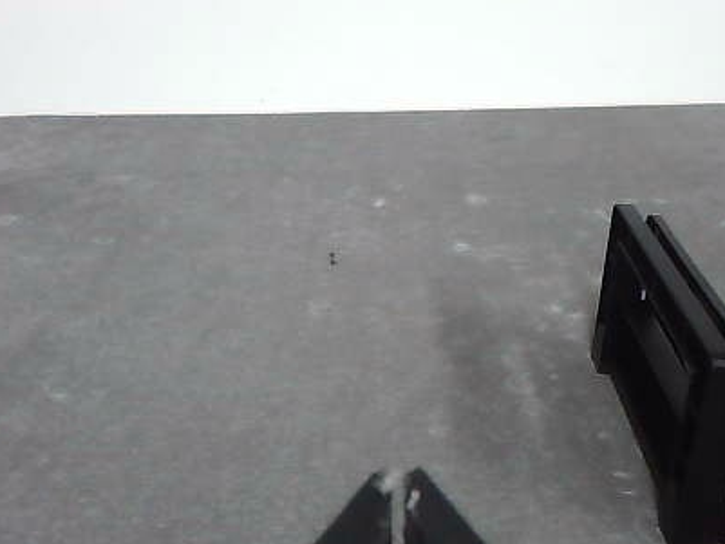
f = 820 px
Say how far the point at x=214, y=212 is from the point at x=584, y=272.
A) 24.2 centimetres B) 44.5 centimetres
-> A
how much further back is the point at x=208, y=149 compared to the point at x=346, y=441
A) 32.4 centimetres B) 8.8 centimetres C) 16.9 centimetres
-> A
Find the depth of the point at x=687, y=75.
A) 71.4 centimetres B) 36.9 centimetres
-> A
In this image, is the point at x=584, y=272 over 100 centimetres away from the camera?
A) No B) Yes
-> A
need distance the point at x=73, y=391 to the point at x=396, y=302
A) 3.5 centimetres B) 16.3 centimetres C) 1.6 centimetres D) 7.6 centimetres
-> B
